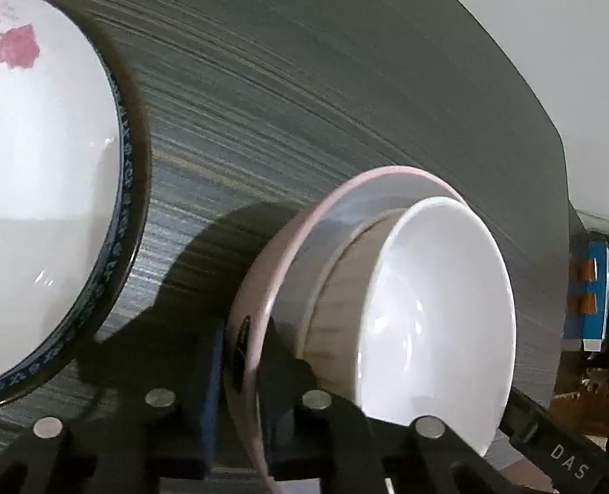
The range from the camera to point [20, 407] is 4.9 inches.
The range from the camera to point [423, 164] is 11.6 inches.
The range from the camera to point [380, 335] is 7.1 inches.
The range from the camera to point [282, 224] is 8.3 inches.
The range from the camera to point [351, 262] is 4.4 inches.
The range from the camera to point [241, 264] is 7.7 inches.
